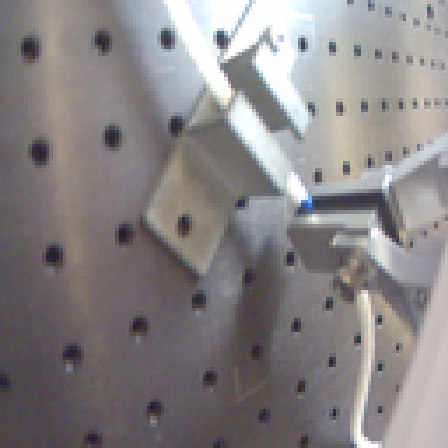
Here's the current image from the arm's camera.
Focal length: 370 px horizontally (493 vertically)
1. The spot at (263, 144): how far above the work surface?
It's 0.029 meters up.
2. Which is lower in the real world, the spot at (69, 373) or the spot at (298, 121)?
It's the spot at (69, 373).
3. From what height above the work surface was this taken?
The camera is at 0.116 meters.
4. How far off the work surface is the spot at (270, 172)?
It's 0.029 meters up.
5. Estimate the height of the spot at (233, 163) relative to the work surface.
It's 0.016 meters up.
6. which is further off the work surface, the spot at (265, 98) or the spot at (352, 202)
The spot at (352, 202) is higher.
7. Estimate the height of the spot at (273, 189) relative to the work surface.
Its height is 0.026 meters.
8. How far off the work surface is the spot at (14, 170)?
It's 0.000 meters up.
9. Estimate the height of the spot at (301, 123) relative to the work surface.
Its height is 0.028 meters.
